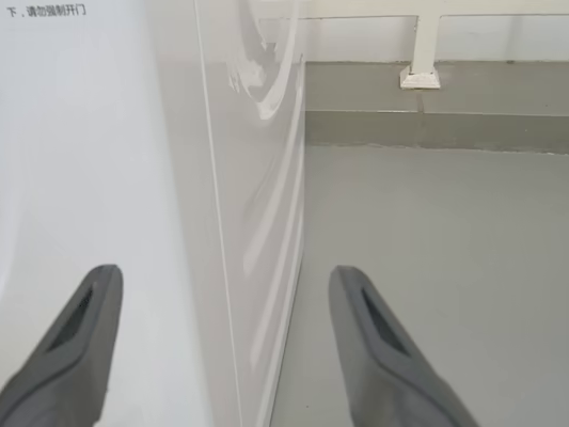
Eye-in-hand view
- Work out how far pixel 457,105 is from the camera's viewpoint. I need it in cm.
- 99.7 cm
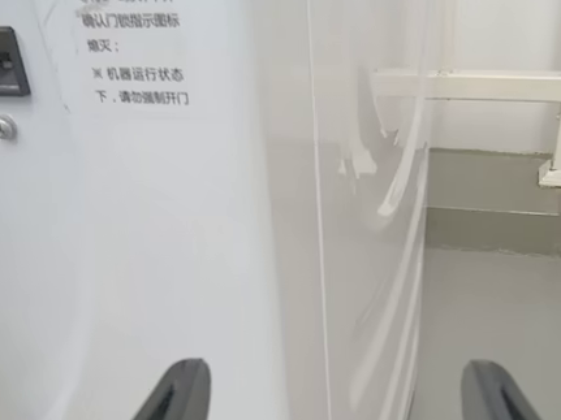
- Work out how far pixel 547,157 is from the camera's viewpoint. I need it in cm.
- 105.7 cm
